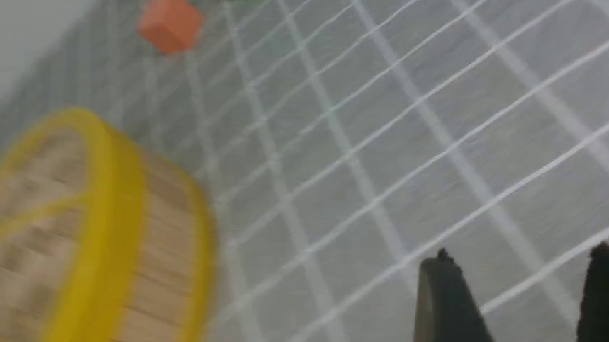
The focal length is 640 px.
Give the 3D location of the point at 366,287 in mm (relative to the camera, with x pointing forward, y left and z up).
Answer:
(294, -27, -52)

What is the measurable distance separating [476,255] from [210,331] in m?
0.14

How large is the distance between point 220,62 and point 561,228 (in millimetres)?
281

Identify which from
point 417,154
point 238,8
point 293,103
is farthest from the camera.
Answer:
point 238,8

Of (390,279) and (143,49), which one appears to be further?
(143,49)

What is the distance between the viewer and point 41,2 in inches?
28.23

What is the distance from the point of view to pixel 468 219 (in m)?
0.28

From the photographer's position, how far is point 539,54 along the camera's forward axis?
1.020ft

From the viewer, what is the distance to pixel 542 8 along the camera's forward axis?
0.33 meters

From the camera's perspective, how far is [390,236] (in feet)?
0.98

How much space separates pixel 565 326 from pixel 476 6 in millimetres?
185

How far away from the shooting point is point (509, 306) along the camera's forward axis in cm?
25.2

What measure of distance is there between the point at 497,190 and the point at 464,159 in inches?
0.95

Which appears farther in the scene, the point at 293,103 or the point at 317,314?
the point at 293,103

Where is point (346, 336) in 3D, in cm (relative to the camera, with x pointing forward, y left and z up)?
(28.8, -1.8, -7.3)

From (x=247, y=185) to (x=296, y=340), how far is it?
0.10 meters

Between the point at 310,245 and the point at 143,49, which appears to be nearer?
the point at 310,245

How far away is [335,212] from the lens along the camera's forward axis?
0.33 metres

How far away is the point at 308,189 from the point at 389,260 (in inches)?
2.74

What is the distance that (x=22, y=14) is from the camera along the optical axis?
2.351 feet

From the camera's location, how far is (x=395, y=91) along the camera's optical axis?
34.8 cm

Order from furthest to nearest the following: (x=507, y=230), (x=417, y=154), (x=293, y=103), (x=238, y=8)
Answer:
(x=238, y=8), (x=293, y=103), (x=417, y=154), (x=507, y=230)

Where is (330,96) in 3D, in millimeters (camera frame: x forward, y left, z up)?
(376, -15, 44)
